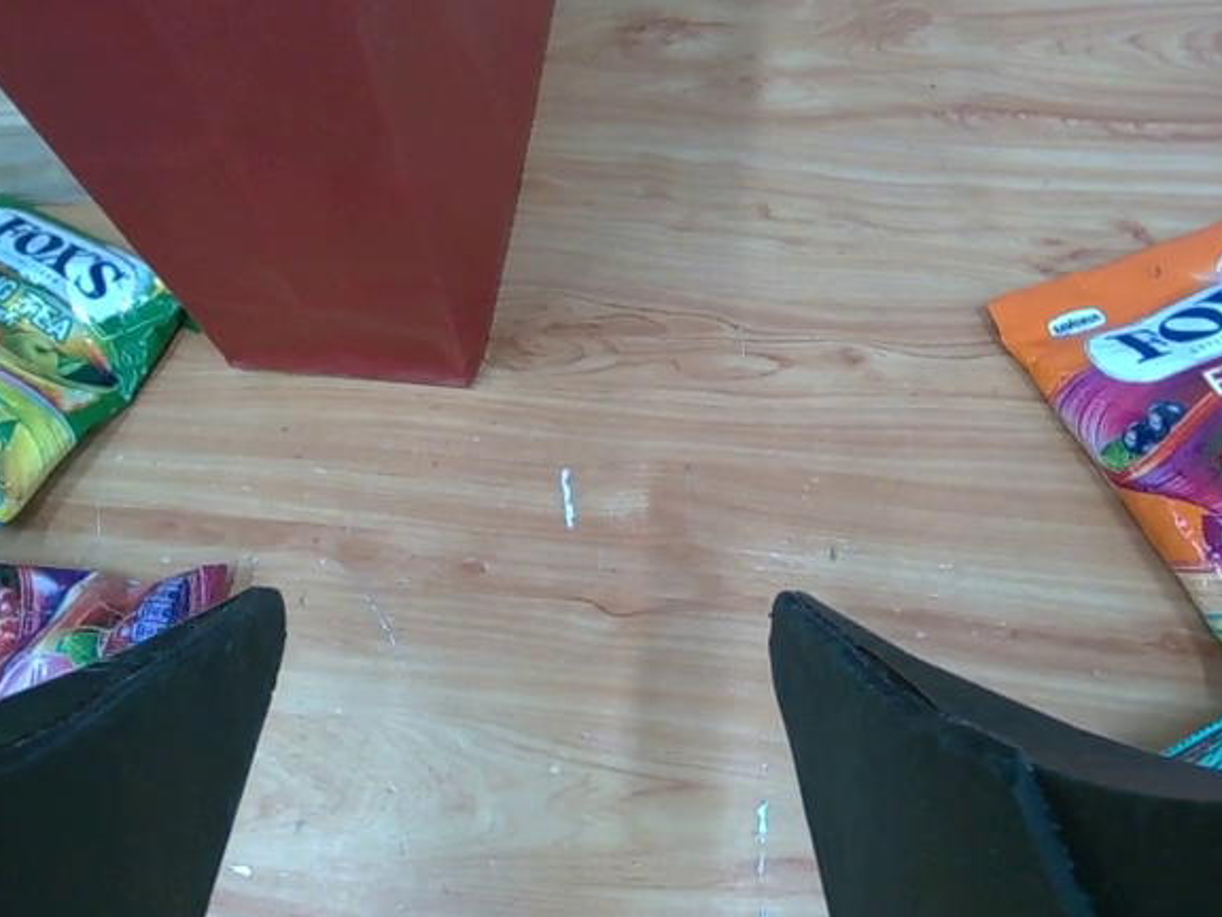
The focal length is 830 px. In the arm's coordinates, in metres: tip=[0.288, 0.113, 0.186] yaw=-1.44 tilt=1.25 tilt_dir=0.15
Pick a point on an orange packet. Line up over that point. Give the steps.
Orange packet: at (1131, 344)
Going straight down, the gripper lands at: (579, 727)
Offset right in the picture: about 0.224 m
Offset up in the picture: about 0.142 m
Picture right, in the arm's axes = (cos(yaw), sin(yaw)) = (cos(-1.44), sin(-1.44)) = (0.130, -0.991)
Picture up, in the arm's axes = (-sin(yaw), cos(yaw)) = (0.991, 0.130)
Move = offset right * picture right + offset up * picture up = 0.224 * (0.130, -0.991) + 0.142 * (0.991, 0.130) = (0.170, -0.204) m
Goal = tip + move = (0.288, 0.113) + (0.170, -0.204) = (0.458, -0.091) m
Length of the move = sqrt(0.170^2 + (-0.204)^2) = 0.266 m
Lined up before the move (within 0.02 m)? 0.266 >= 0.02, so no
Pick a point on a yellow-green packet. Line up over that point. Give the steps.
Yellow-green packet: at (35, 327)
Going straight down, the gripper lands at: (579, 727)
Offset right in the picture: about -0.238 m
Offset up in the picture: about 0.171 m
Picture right, in the arm's axes = (cos(yaw), sin(yaw)) = (cos(-1.44), sin(-1.44)) = (0.130, -0.991)
Picture up, in the arm's axes = (-sin(yaw), cos(yaw)) = (0.991, 0.130)
Move = offset right * picture right + offset up * picture up = -0.238 * (0.130, -0.991) + 0.171 * (0.991, 0.130) = (0.139, 0.258) m
Goal = tip + move = (0.288, 0.113) + (0.139, 0.258) = (0.427, 0.371) m
Length of the move = sqrt(0.139^2 + 0.258^2) = 0.293 m
Lined up before the move (within 0.02 m)? 0.293 >= 0.02, so no
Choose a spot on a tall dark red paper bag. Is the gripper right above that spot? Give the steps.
Tall dark red paper bag: at (306, 160)
Going straight down, the gripper lands at: (579, 727)
Offset right in the picture: about -0.068 m
Offset up in the picture: about 0.142 m
Picture right, in the arm's axes = (cos(yaw), sin(yaw)) = (cos(-1.44), sin(-1.44)) = (0.130, -0.991)
Picture up, in the arm's axes = (-sin(yaw), cos(yaw)) = (0.991, 0.130)
Move = offset right * picture right + offset up * picture up = -0.068 * (0.130, -0.991) + 0.142 * (0.991, 0.130) = (0.132, 0.086) m
Goal = tip + move = (0.288, 0.113) + (0.132, 0.086) = (0.420, 0.199) m
Length of the move = sqrt(0.132^2 + 0.086^2) = 0.158 m
Lined up (within 0.02 m)? 0.158 >= 0.02, so no
